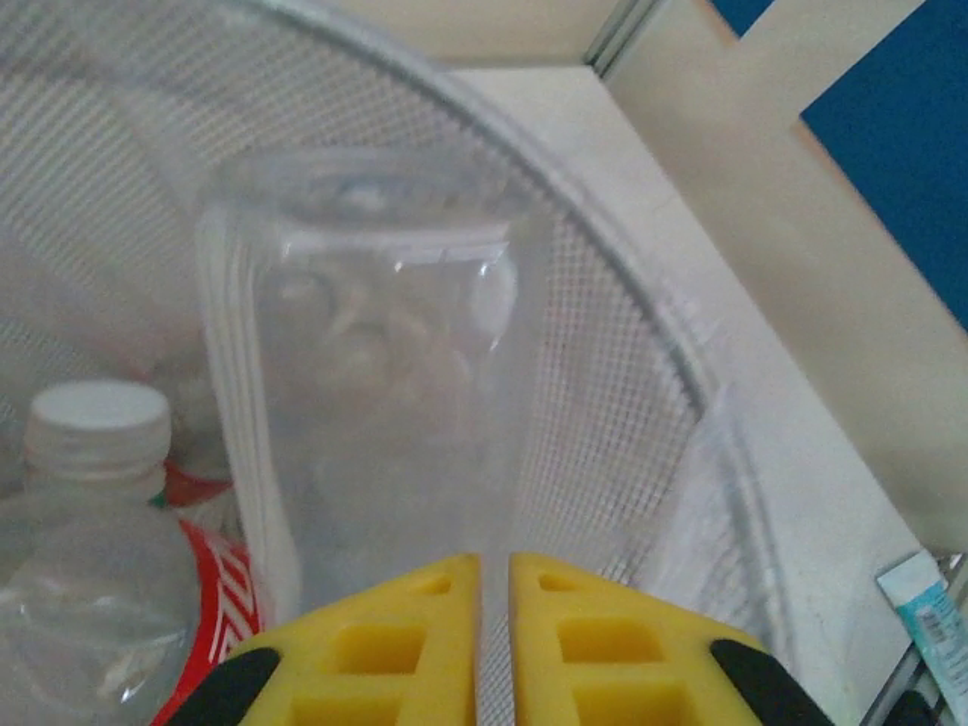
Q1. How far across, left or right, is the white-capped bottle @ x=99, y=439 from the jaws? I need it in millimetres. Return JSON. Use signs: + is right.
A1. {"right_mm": -115}

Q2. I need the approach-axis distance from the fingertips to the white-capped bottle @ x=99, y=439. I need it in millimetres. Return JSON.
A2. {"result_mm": 75}

